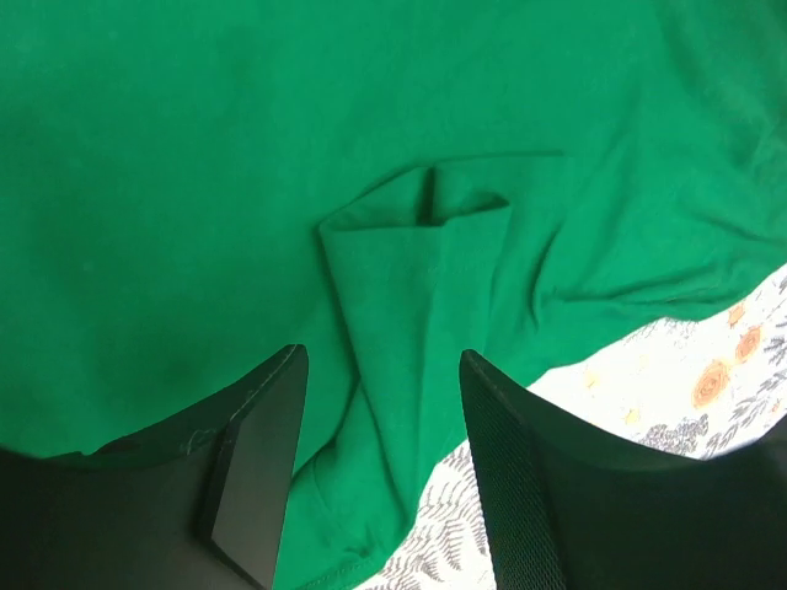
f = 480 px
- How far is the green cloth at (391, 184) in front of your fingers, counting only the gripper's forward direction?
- 70 mm
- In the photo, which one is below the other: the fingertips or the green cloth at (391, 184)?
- the fingertips
